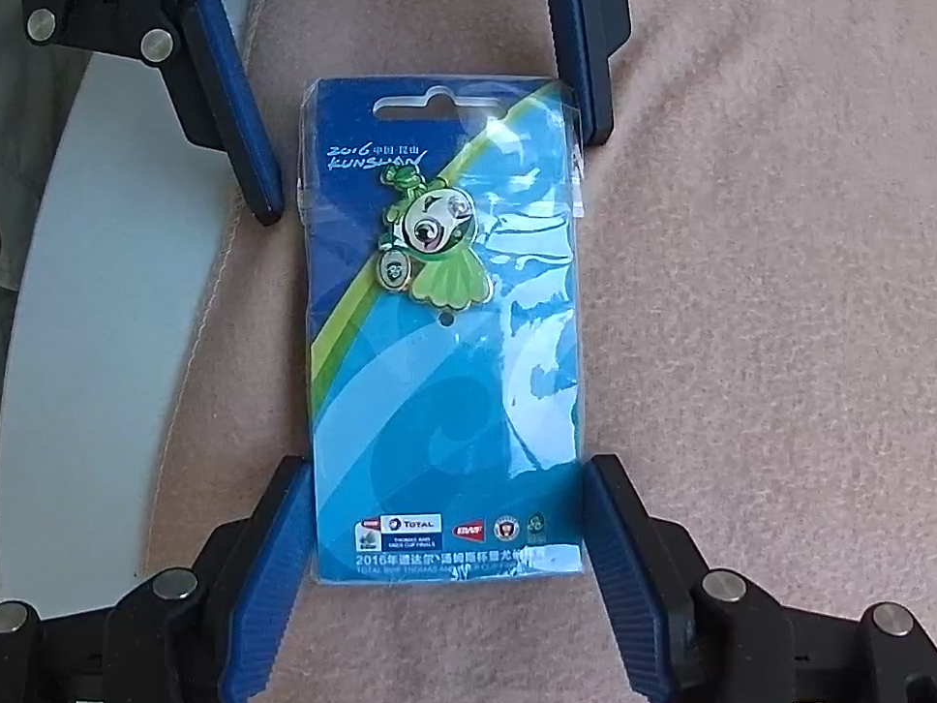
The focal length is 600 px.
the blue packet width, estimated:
0.050 m
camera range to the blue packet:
0.112 m
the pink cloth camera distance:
0.115 m
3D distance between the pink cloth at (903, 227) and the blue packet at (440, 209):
0.114 m
